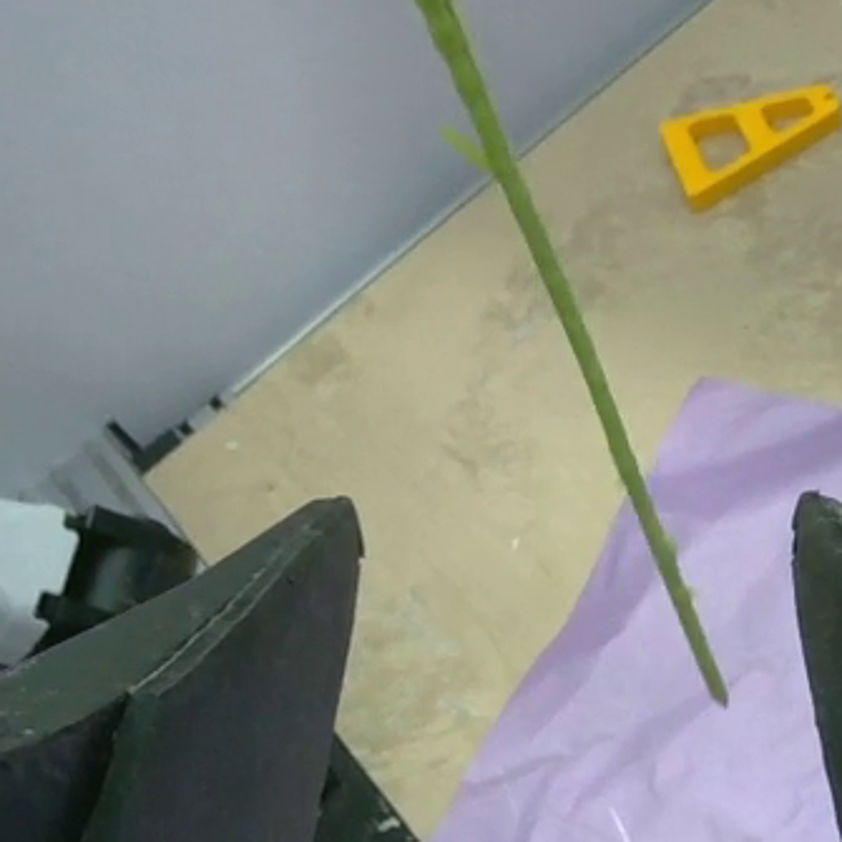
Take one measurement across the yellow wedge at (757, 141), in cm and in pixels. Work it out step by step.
Actual size ≈ 12.4 cm
Opposite edges: (673, 167), (841, 117)
Apparent size = √((841 − 673)² + (167 − 117)²) = 175 px
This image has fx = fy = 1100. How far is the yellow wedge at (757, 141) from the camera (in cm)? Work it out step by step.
Distance from the camera = focal length × actual size ÷ apparent size = 1100 × 12.4 ÷ 175 = 77.9 cm
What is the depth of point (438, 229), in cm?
86.1
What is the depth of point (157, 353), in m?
0.83
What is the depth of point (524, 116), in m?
0.94
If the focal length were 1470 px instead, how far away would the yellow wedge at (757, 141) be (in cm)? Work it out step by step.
Distance from the camera = focal length × actual size ÷ apparent size = 1470 × 12.4 ÷ 175 = 104.2 cm
